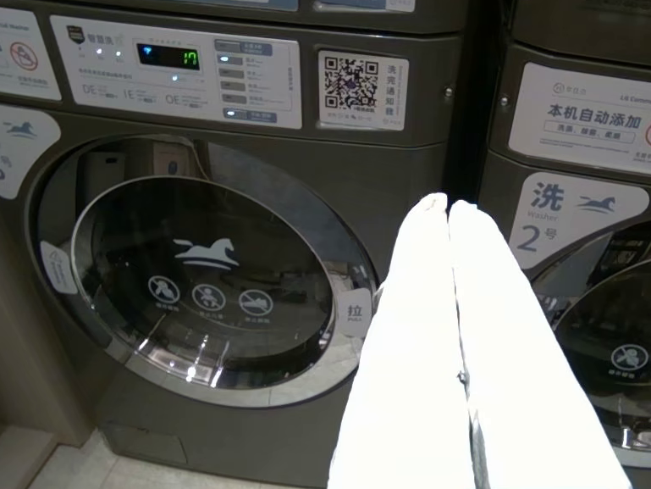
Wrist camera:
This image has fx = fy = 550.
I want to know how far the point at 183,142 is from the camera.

0.735 m

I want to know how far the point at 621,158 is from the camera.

0.599 m

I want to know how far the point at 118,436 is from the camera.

1.270 m

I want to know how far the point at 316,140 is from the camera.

0.690 m

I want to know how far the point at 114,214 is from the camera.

0.857 m

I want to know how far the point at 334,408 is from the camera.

1.026 m

